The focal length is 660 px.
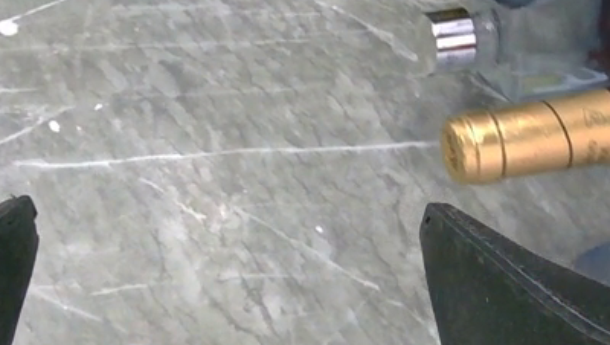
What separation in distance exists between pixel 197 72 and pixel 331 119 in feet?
0.293

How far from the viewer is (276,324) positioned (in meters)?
0.368

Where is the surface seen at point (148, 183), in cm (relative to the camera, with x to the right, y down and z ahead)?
(-9.3, 0.7, 38.7)

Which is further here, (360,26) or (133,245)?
(360,26)

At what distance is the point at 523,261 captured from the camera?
0.108 m

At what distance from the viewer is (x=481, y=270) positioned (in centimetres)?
11.4

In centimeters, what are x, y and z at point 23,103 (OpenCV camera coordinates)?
(-17.6, -4.3, 39.7)

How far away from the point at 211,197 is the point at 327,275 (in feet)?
0.263

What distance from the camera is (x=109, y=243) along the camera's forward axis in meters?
0.374

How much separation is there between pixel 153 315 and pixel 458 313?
0.268m

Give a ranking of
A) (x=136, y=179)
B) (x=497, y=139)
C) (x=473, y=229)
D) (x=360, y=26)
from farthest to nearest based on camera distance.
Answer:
(x=360, y=26) → (x=136, y=179) → (x=497, y=139) → (x=473, y=229)

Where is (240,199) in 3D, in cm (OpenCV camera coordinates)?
(-3.9, 1.5, 38.8)

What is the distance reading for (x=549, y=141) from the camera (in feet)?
0.836

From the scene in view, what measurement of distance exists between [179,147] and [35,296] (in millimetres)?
118

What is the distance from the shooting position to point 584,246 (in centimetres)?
39.5

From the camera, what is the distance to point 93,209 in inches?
14.93

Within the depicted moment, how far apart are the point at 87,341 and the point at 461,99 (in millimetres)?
263

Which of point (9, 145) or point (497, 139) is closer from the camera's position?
point (497, 139)

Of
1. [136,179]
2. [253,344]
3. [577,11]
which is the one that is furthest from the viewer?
[136,179]

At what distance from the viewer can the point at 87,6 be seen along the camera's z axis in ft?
1.382

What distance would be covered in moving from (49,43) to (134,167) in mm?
104

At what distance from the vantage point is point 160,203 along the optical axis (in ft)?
1.259

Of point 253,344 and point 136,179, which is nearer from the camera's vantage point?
point 253,344
